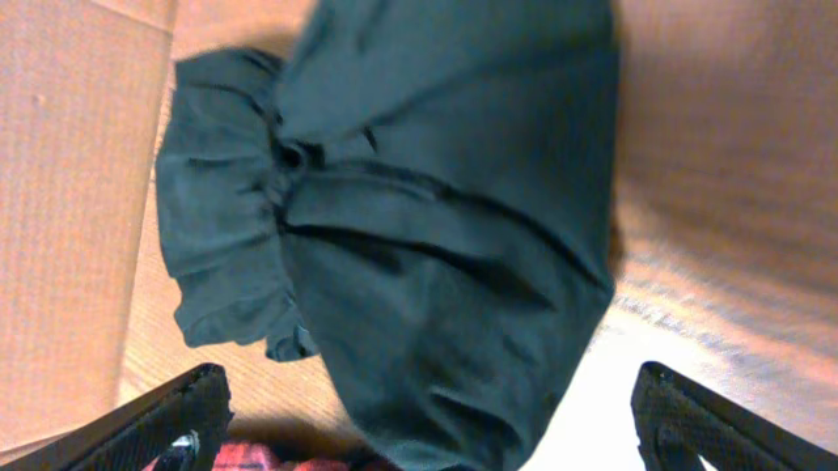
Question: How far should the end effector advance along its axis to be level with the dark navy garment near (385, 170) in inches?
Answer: 4.5 inches

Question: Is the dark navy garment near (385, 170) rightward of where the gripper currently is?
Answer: No

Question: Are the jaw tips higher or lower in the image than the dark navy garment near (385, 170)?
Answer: Lower

